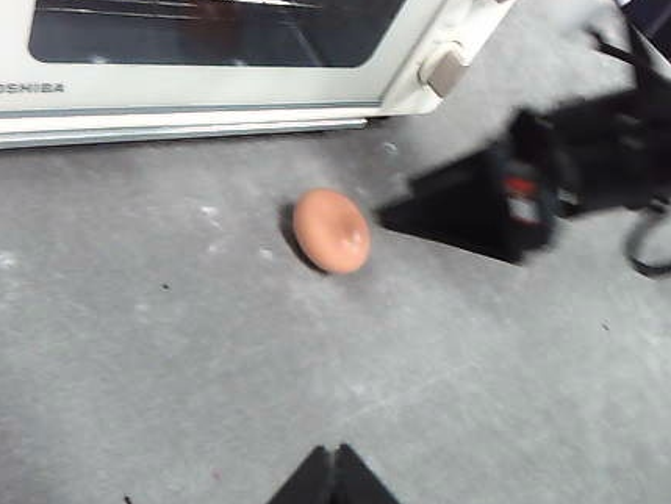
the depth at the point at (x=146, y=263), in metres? The camera is separated from the point at (x=146, y=263) by 0.396 metres.
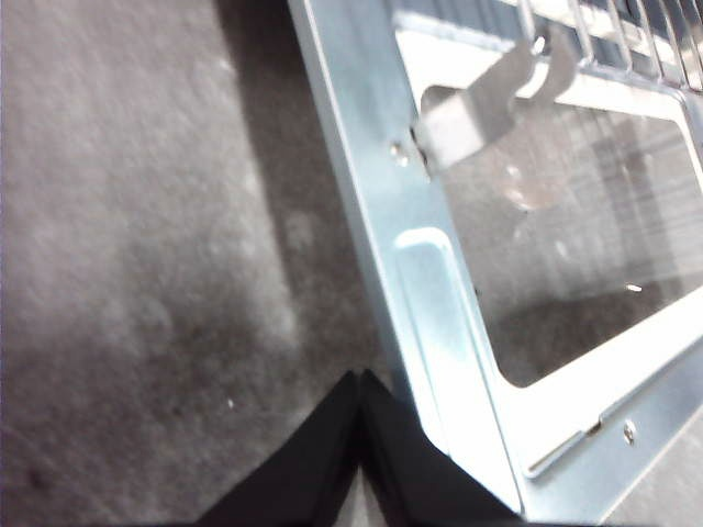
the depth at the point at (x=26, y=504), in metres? The camera is separated from the point at (x=26, y=504) by 0.096 metres.
